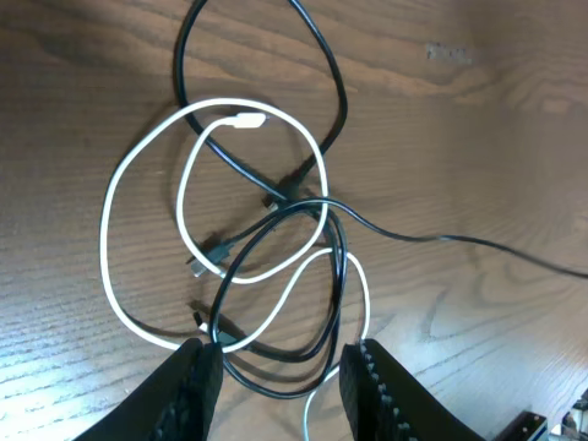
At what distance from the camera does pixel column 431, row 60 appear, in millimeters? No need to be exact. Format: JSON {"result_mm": 368}
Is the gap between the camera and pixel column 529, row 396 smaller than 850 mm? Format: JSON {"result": true}
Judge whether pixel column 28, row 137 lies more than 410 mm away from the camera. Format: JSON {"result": false}
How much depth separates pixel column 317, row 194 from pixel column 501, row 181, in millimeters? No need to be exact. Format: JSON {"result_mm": 185}
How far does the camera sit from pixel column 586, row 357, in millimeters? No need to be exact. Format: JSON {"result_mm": 678}
